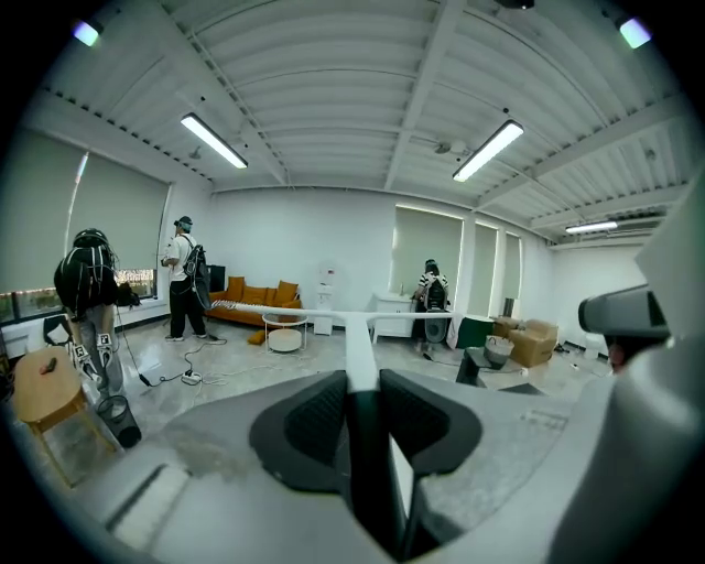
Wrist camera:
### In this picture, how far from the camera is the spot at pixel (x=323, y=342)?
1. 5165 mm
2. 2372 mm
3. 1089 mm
2.

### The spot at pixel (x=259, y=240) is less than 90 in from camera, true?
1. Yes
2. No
2.

